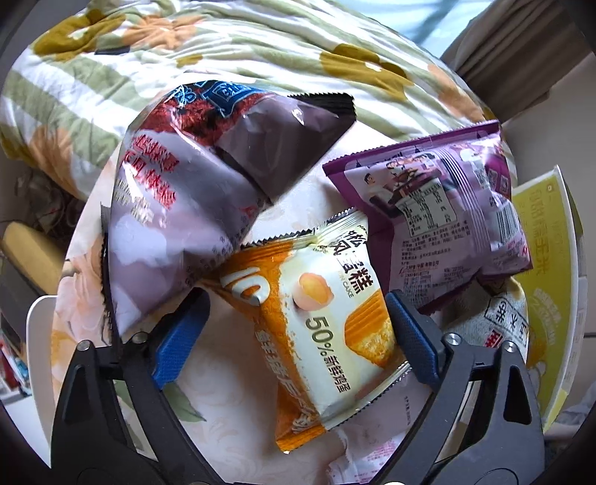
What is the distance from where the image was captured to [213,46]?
404 millimetres

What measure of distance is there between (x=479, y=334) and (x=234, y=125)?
18.1 centimetres

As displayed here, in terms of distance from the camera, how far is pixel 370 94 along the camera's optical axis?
0.459m

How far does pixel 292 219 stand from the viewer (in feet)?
0.504

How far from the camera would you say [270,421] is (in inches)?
4.53

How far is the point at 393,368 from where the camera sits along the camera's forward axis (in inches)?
3.20

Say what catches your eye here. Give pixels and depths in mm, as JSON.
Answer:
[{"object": "purple bag", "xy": [447, 209], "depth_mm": 101}, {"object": "grey-purple bag", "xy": [194, 194], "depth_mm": 74}, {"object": "flowered quilt", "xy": [224, 49], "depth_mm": 407}]

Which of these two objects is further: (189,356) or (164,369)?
(189,356)

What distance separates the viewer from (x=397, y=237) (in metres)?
0.137

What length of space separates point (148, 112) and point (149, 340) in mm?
89

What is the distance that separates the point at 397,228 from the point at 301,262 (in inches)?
3.21

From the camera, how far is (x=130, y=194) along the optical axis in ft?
0.194

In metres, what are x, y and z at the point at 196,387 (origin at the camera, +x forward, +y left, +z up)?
(0.110, 0.065, -0.100)

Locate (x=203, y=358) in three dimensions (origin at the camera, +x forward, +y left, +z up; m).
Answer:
(0.117, 0.059, -0.079)

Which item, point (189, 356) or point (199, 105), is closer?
point (199, 105)

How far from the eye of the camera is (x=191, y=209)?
73 millimetres

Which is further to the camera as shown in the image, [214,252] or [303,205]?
[303,205]

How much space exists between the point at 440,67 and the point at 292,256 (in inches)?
44.73
